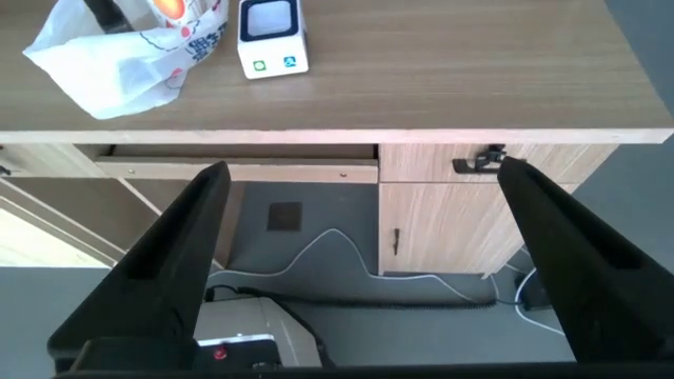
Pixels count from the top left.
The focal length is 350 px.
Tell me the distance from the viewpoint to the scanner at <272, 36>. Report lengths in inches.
19 inches.
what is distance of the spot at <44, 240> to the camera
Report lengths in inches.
37 inches.
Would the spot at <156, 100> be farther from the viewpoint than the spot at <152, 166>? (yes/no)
No.
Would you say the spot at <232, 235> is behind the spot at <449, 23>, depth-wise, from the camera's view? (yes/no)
Yes.
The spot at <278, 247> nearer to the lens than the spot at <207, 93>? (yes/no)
No.
